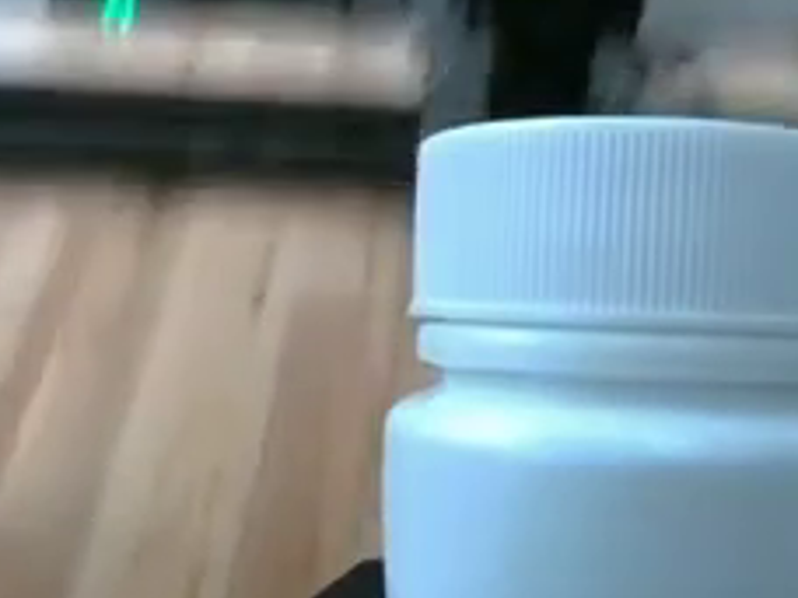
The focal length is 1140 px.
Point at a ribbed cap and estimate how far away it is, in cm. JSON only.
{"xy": [631, 225], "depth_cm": 7.7}
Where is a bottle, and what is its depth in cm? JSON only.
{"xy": [631, 505], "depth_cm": 7.6}
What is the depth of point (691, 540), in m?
0.076
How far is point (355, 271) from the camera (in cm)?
57.5
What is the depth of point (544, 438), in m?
0.078
